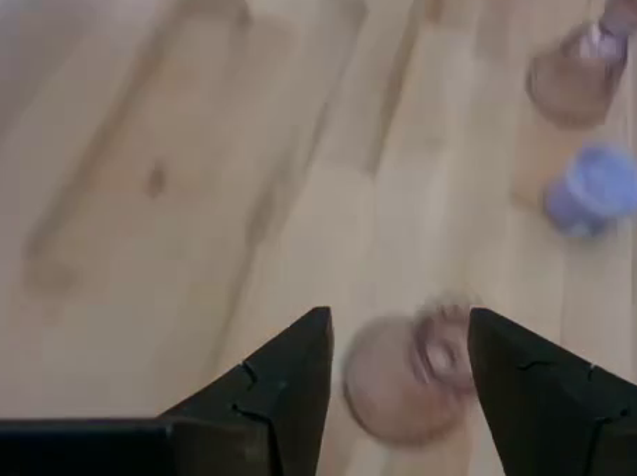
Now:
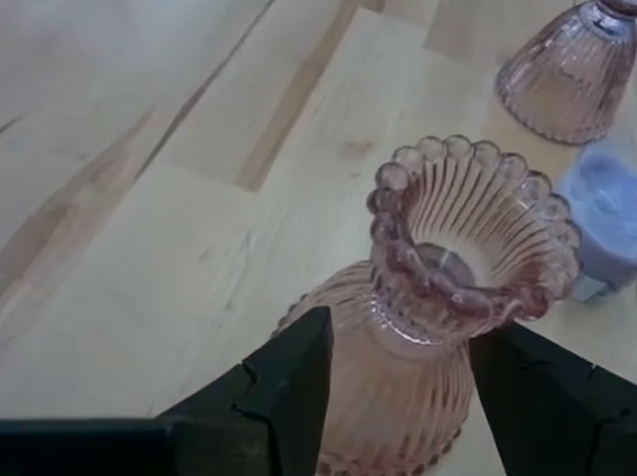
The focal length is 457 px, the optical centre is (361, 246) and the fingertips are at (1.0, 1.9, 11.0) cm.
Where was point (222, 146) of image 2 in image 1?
[351, 146]
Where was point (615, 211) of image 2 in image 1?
[599, 186]
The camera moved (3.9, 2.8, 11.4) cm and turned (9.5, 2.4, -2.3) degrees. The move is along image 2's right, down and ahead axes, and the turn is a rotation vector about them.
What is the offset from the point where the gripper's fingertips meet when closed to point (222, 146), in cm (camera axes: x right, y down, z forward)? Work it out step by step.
In image 1: (351, 146)
Lens distortion: small
Without the rotation = (351, 146) rotated by (-9.5, -2.4, 2.3) degrees = (335, 223)
Disparity in x = 335 − 222 = 113 px
Pixels from centre = 335 − 361 = -26 px
Depth = (focal length × move right − pixels from centre × move ahead) / disparity = (457 × 3.9 − (-26) × 11.4) / 113 = (1782.3 − (-296.4)) / 113 = 2078.7 / 113 = 18.4 cm
Right of the camera = (x − centre x) × depth / focal length = (222 − 361) × 18.4 / 457 = -5.6 cm
Down from the camera = (y − centre y) × depth / focal length = (146 − 246) × 18.4 / 457 = -4.0 cm
From the fingertips = (right, down, depth) − fingertips = (-5.6, -4.0, 18.4) − (1.0, 1.9, 11.0) = (-6.6, -5.9, 7.4) cm
Between the fingers? no
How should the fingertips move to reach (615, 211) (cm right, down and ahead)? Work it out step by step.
In image 1: (599, 186)
Lens distortion: small
Without the rotation = (599, 186) rotated by (-9.5, -2.4, 2.3) degrees = (574, 272)
Disparity in y = 272 − 211 = 61 px
Pixels from centre = 272 − 246 = 26 px
Depth = (focal length × move down − pixels from centre × move ahead) / disparity = (457 × 2.8 − 26 × 11.4) / 61 = (1279.6 − 296.4) / 61 = 983.2 / 61 = 16.1 cm
Right of the camera = (x − centre x) × depth / focal length = (615 − 361) × 16.1 / 457 = 8.9 cm
Down from the camera = (y − centre y) × depth / focal length = (211 − 246) × 16.1 / 457 = -1.2 cm
From the fingertips = (right, down, depth) − fingertips = (8.9, -1.2, 16.1) − (1.0, 1.9, 11.0) = (7.9, -3.1, 5.1) cm
Between the fingers? no
